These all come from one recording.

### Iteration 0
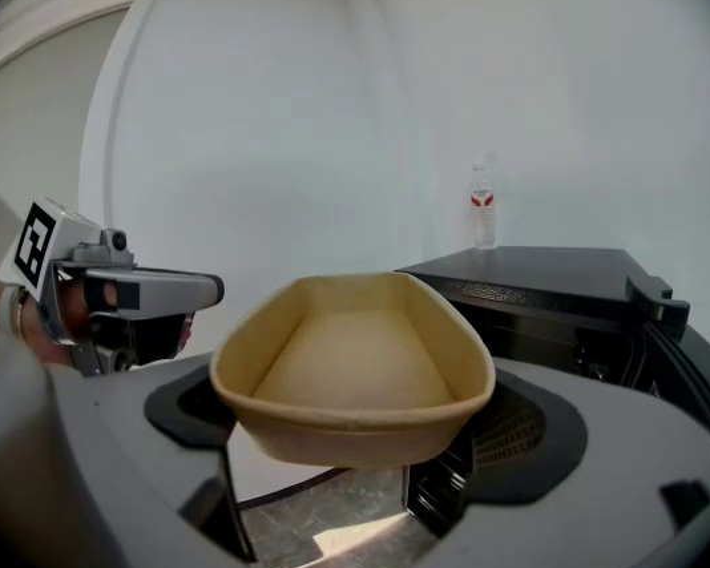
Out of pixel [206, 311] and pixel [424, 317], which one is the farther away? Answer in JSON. {"answer": "pixel [206, 311]"}
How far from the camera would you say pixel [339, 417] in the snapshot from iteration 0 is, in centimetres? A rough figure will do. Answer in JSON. {"answer_cm": 5}
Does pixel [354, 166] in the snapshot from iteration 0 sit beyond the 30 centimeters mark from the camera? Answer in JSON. {"answer": true}

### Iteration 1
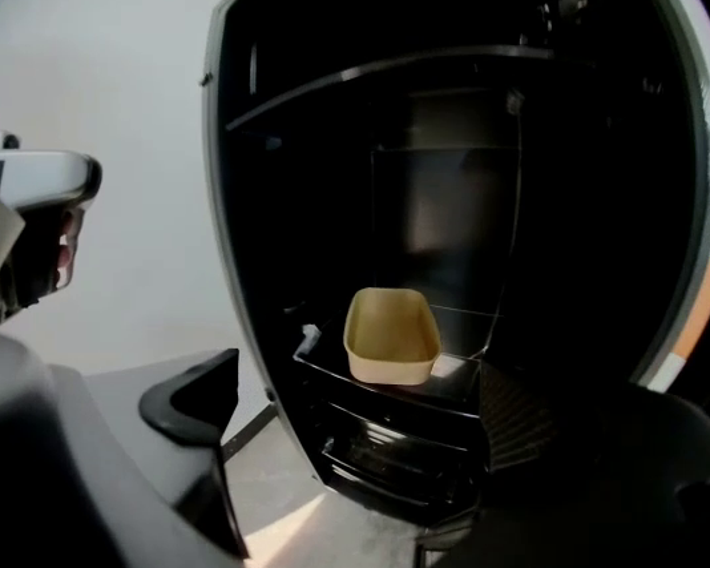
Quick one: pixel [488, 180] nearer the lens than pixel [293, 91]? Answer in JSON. {"answer": false}
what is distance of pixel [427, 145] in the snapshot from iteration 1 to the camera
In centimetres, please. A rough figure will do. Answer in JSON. {"answer_cm": 31}
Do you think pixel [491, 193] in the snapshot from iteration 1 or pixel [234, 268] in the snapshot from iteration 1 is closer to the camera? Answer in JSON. {"answer": "pixel [234, 268] in the snapshot from iteration 1"}
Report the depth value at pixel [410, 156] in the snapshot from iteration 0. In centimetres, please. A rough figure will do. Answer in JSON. {"answer_cm": 61}
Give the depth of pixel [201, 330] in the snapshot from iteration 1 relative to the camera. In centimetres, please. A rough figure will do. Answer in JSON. {"answer_cm": 47}
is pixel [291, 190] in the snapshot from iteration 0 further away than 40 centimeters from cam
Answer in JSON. {"answer": true}
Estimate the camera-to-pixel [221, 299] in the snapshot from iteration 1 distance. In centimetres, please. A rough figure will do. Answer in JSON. {"answer_cm": 51}
